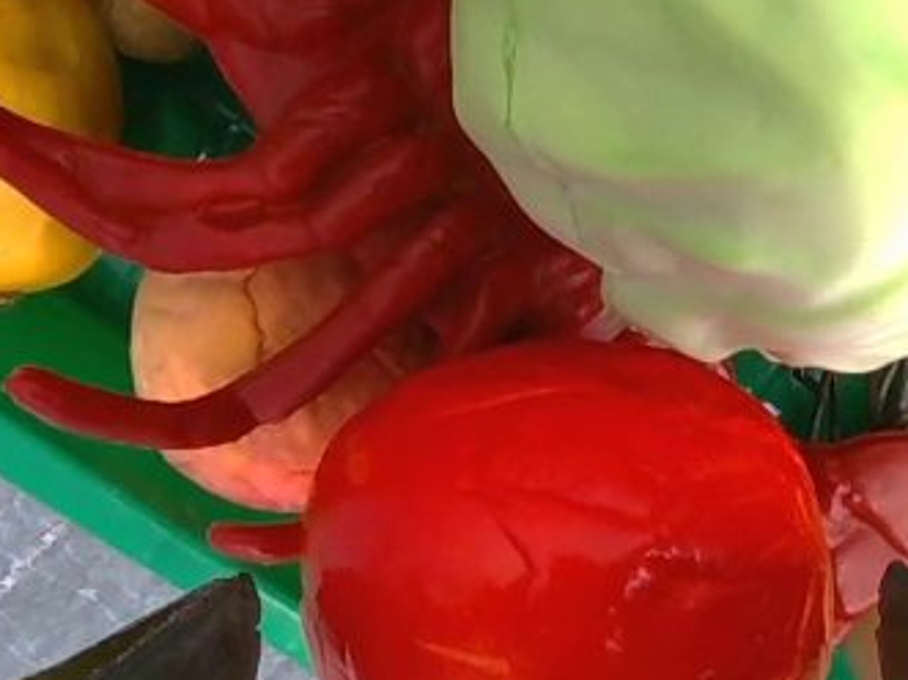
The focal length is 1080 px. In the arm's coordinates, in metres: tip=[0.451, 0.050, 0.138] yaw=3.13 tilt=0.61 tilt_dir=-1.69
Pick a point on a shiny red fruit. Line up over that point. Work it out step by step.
Shiny red fruit: pixel (566, 585)
Where the gripper would land: (566, 596)
Gap right in the picture ≈ -0.001 m
Gap up in the picture ≈ 0.009 m
Picture right, in the arm's axes = (cos(yaw), sin(yaw)) = (cos(3.13), sin(3.13)) = (-1.000, 0.012)
Picture up, in the arm's axes = (-sin(yaw), cos(yaw)) = (-0.012, -1.000)
Move = gap right * picture right + gap up * picture up = -0.001 * (-1.000, 0.012) + 0.009 * (-0.012, -1.000) = (0.001, -0.009) m
Target = tip + move = (0.451, 0.050) + (0.001, -0.009) = (0.452, 0.041) m
Length of the move = sqrt(0.001^2 + (-0.009)^2) = 0.009 m
Lined up before moving (within 0.02 m)? 0.009 < 0.02, so yes
